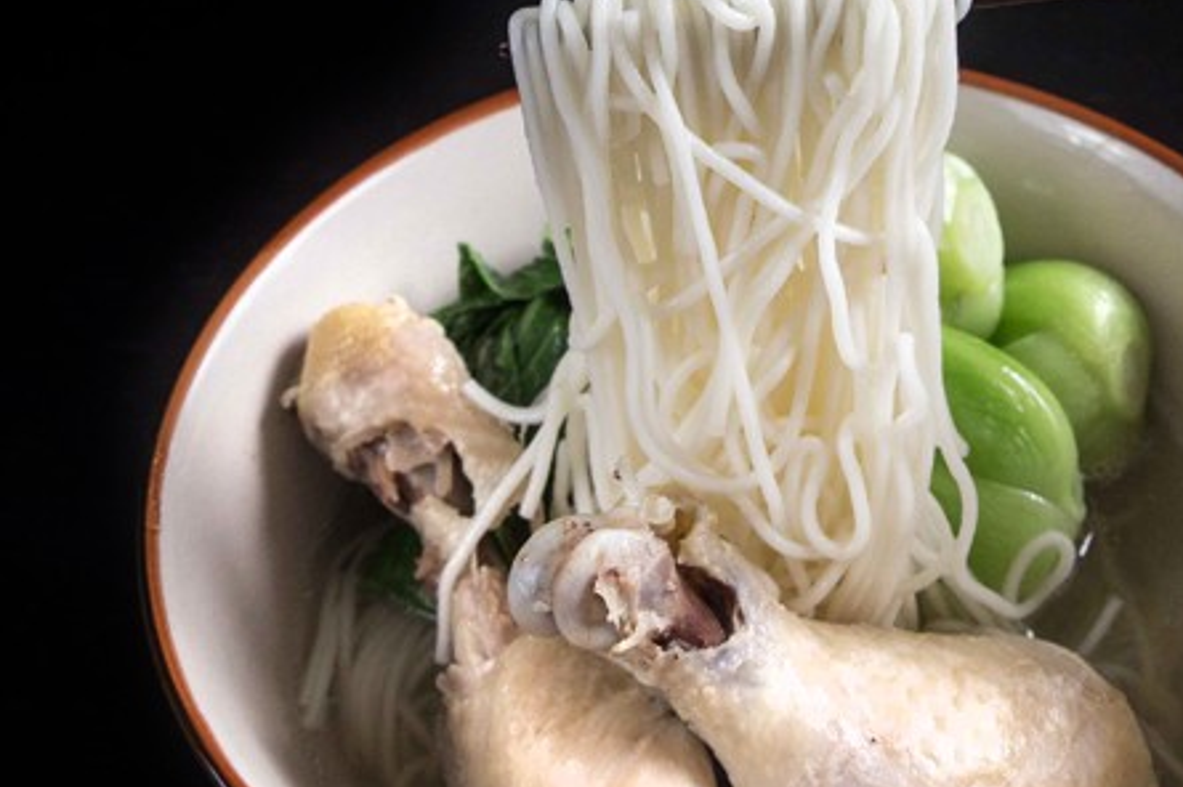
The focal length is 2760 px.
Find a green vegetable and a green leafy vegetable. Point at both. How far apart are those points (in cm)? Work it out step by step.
Green vegetable: pixel (1083, 352), depth ≈ 44.9 cm
Green leafy vegetable: pixel (509, 323), depth ≈ 45.3 cm
Gap across the image ≈ 9.4 cm
Depth gap = 45.3 − 44.9 = 0.4 cm
Distance = √(gap across the image² + depth gap²) = √(9.4² + 0.4²) = 9.4 cm
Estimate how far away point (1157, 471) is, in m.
0.460
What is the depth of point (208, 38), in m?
0.558
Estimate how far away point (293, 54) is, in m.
0.555
